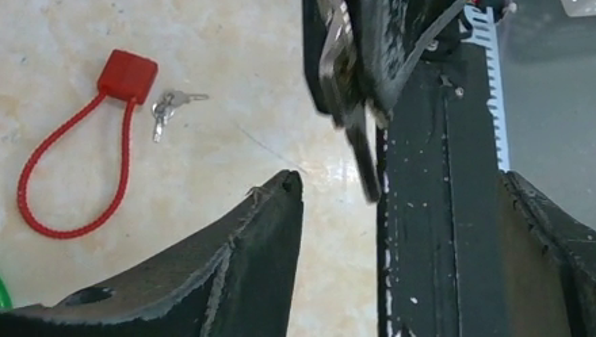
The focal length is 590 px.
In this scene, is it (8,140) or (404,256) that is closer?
(8,140)

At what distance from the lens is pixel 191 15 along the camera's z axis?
48.9 cm

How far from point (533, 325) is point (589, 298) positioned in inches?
1.33

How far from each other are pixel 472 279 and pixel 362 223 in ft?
0.34

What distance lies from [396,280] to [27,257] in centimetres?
25.8

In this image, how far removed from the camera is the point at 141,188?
442 millimetres

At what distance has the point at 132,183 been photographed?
441 millimetres

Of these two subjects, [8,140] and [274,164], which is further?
[274,164]

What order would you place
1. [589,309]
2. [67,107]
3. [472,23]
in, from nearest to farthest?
[589,309]
[67,107]
[472,23]

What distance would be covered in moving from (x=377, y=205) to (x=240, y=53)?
0.555 feet

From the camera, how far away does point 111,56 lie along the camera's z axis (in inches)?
17.53

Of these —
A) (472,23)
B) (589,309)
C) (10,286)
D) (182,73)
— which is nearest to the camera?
(589,309)

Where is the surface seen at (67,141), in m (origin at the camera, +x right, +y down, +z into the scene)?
(-0.158, -0.020, 0.438)

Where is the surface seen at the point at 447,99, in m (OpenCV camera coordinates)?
(0.139, -0.064, 0.527)

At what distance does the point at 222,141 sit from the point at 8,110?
14.4 cm

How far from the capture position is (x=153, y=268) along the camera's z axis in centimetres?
9.3

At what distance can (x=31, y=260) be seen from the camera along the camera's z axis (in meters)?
0.41

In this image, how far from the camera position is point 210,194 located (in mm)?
454

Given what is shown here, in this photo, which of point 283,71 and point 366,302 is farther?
point 283,71

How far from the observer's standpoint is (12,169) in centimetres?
42.3

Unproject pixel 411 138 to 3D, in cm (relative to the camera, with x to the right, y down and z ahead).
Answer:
(10.0, -2.6, 50.9)

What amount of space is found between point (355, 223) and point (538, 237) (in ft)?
1.26

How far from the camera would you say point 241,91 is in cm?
48.3
